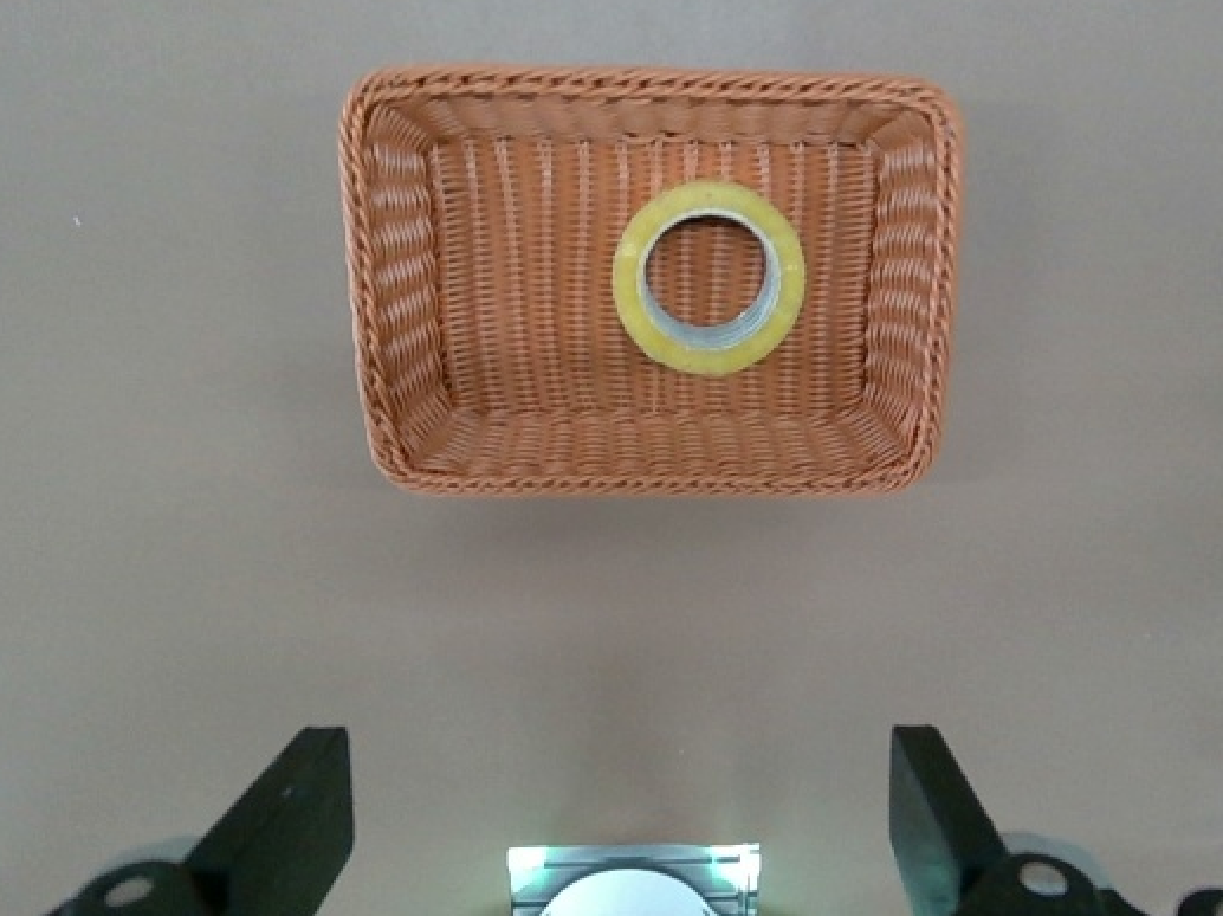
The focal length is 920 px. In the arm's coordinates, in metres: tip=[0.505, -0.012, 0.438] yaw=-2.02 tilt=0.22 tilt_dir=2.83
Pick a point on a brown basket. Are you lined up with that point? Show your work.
Brown basket: at (493, 178)
Going straight down, the gripper lands at: (640, 310)
Gap right in the picture ≈ -0.087 m
Gap up in the picture ≈ 0.071 m
Picture right, in the arm's axes = (cos(yaw), sin(yaw)) = (cos(-2.02), sin(-2.02)) = (-0.434, -0.901)
Picture up, in the arm's axes = (-sin(yaw), cos(yaw)) = (0.901, -0.434)
Move = gap right × picture right + gap up × picture up = -0.087 × (-0.434, -0.901) + 0.071 × (0.901, -0.434) = (0.102, 0.048) m
Goal = tip + move = (0.505, -0.012) + (0.102, 0.048) = (0.607, 0.036) m
Distance to move = √(0.102² + 0.048²) = 0.113 m
Lined up (within 0.02 m)? 0.113 ≥ 0.02, so no
